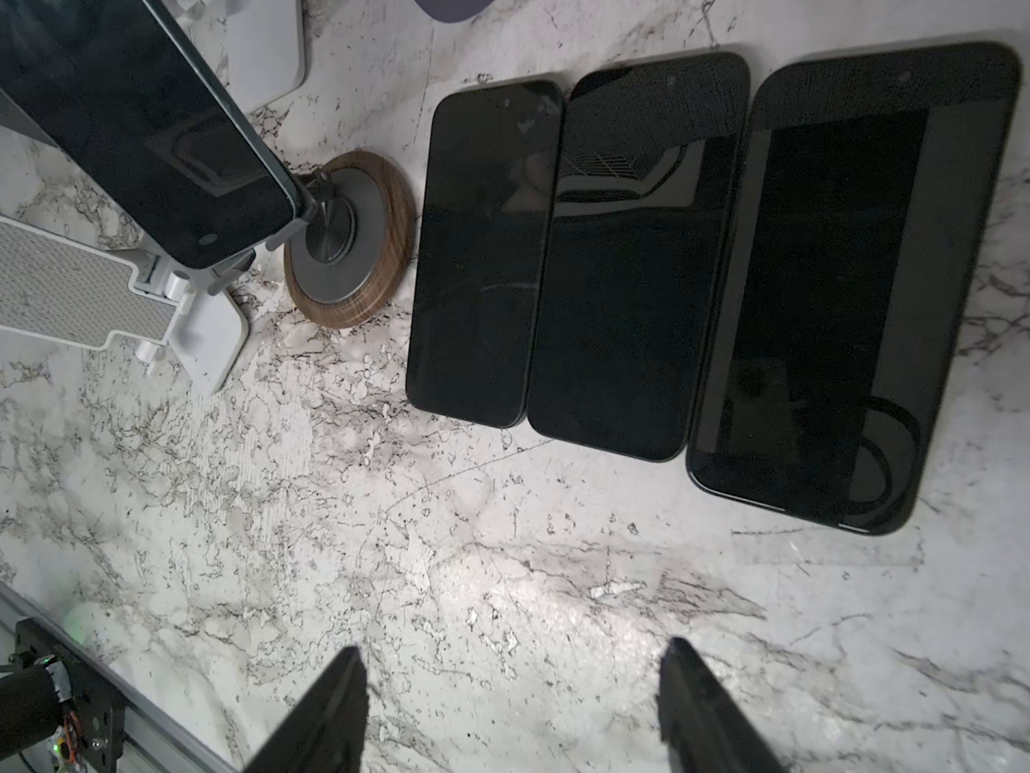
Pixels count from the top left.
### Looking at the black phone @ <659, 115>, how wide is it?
0.070m

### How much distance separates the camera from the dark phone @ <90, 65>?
0.162m

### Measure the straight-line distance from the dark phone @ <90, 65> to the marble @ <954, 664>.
0.347m

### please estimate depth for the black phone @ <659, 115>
0.187m

